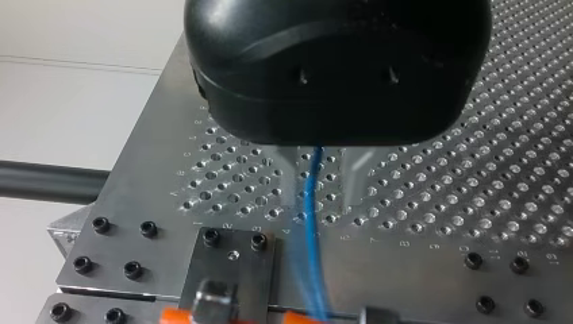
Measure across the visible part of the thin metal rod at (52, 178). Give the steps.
Actual span ≈ 2.7 cm
Opposite edges: (51, 200), (54, 166)
Span in pixels = √((54 - 51)² + (200 - 166)²) = 34 px
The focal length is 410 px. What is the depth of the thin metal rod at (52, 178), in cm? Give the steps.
Depth = focal length · actual span / span in pixels = 410 · 2.7 / 34 = 32.6 cm
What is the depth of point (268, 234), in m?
0.272
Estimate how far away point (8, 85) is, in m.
1.469
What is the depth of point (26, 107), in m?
1.397
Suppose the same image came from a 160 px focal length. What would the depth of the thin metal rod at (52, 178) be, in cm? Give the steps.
Depth = focal length · actual span / span in pixels = 160 · 2.7 / 34 = 12.7 cm
